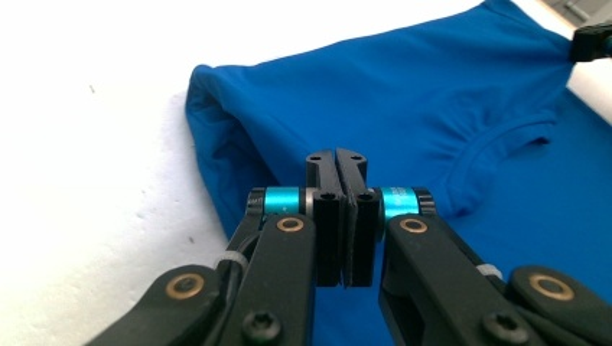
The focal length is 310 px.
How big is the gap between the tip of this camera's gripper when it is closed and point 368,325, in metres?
0.062

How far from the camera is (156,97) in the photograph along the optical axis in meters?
0.155

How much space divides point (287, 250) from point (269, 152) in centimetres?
7.3

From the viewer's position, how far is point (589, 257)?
0.622 ft

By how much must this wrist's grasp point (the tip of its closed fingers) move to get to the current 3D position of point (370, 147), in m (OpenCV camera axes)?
(0.026, -0.016, 0.064)

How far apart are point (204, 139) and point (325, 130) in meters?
0.066

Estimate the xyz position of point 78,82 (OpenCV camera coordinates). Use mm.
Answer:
(-107, -42, 146)

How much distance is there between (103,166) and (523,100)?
0.926 feet

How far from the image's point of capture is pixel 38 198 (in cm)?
11.6

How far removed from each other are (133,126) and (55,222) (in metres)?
0.051

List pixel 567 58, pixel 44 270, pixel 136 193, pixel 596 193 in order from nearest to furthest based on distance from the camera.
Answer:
1. pixel 44 270
2. pixel 136 193
3. pixel 596 193
4. pixel 567 58

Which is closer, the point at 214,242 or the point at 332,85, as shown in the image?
the point at 214,242

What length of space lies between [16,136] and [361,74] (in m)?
0.177

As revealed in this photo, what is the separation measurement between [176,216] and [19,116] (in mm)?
79

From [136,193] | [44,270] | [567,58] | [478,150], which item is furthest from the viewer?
[567,58]

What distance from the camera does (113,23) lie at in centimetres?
17.0

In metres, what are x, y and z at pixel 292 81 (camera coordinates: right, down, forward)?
(-0.008, -0.054, 0.185)

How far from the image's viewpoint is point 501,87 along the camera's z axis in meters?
0.237

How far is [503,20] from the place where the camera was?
28.9cm

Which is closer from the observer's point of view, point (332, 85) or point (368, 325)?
point (368, 325)

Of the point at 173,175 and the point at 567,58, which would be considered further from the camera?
the point at 567,58

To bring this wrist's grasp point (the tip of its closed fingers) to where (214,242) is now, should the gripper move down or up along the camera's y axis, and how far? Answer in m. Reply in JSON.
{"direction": "down", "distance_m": 0.027}

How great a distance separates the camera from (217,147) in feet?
0.455

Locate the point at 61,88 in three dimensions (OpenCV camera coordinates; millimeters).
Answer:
(-112, -39, 142)

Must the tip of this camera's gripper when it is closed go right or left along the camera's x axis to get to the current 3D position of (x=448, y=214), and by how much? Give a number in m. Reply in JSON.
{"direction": "right", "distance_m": 0.066}

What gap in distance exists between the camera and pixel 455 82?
0.228 m

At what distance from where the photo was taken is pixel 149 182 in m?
0.132
